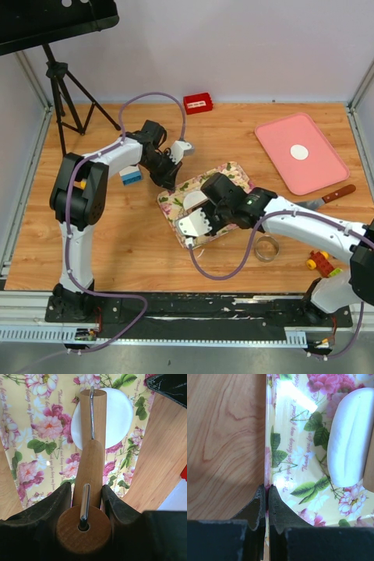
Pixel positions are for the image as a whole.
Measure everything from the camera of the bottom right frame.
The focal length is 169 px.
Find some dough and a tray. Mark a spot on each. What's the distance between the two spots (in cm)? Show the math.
Dough: pixel (350, 436), depth ≈ 14.0 cm
Tray: pixel (295, 463), depth ≈ 15.2 cm
Offset across the image ≈ 4.9 cm
Depth offset = 15.2 − 14.0 = 1.2 cm
Straight-line distance = √(offset across the image² + depth offset²) = √(4.9² + 1.2²) = 5.0 cm
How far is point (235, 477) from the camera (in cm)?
14.3
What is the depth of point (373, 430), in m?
0.145
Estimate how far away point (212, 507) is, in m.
0.145
